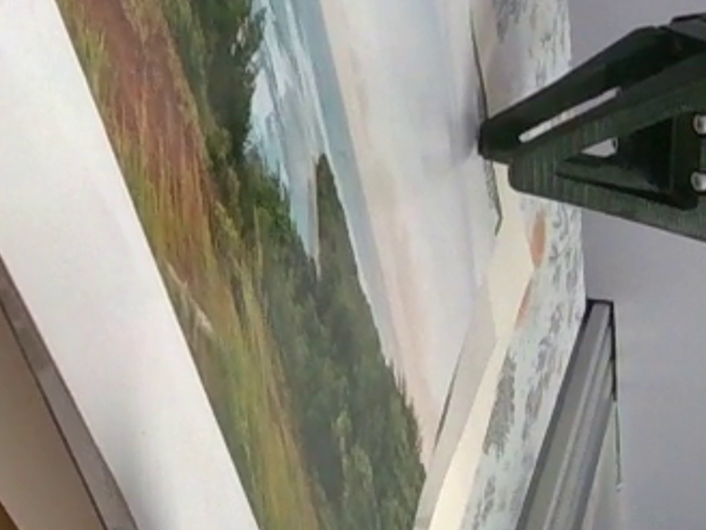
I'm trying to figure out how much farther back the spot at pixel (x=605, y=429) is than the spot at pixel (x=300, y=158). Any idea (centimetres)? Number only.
47.0

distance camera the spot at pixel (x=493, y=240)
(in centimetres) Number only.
40.5

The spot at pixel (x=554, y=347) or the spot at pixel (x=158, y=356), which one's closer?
spot at pixel (x=158, y=356)

